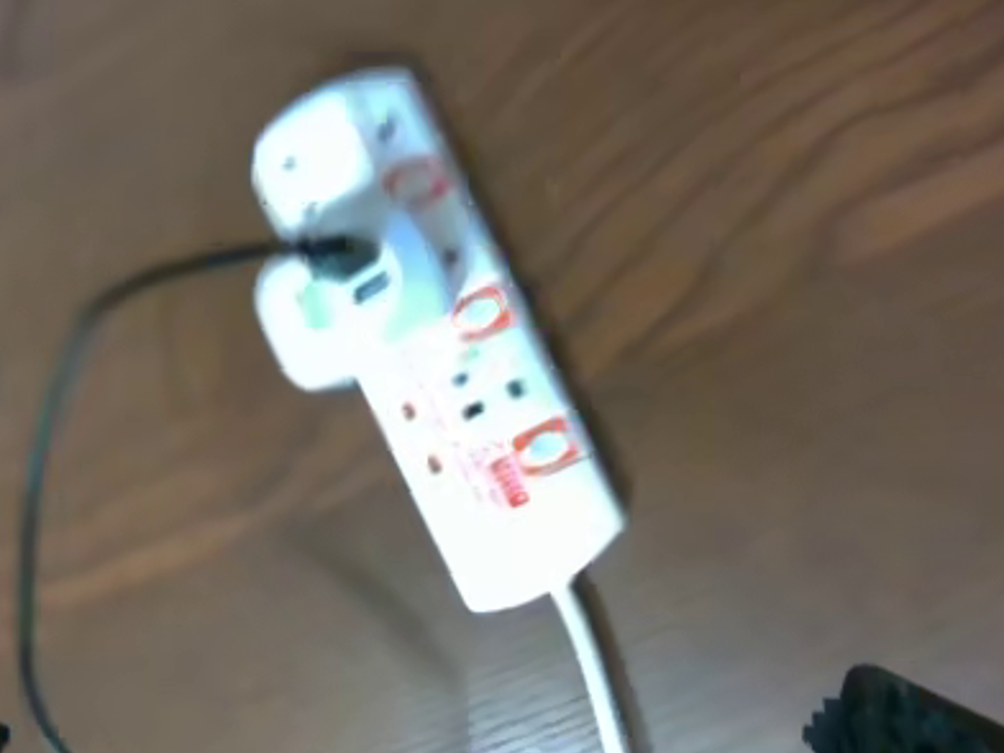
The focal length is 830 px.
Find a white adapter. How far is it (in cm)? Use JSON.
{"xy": [413, 329], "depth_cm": 28.6}
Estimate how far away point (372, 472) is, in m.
0.35
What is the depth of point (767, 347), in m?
0.29
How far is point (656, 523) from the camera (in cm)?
31.3
